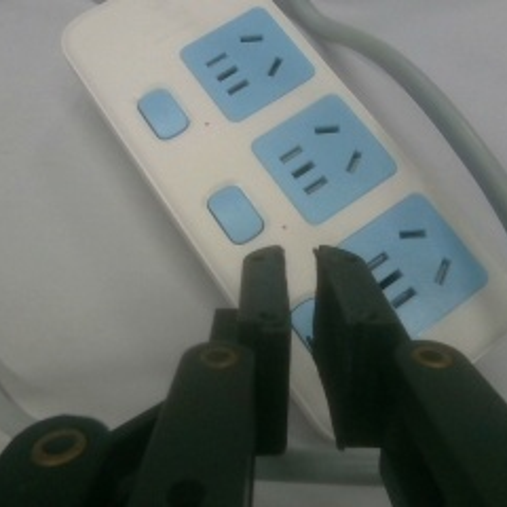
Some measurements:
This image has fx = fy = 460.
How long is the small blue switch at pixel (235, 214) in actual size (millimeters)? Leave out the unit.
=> 18
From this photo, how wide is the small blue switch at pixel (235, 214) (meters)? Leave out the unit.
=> 0.011
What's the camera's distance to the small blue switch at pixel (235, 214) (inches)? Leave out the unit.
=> 5.4
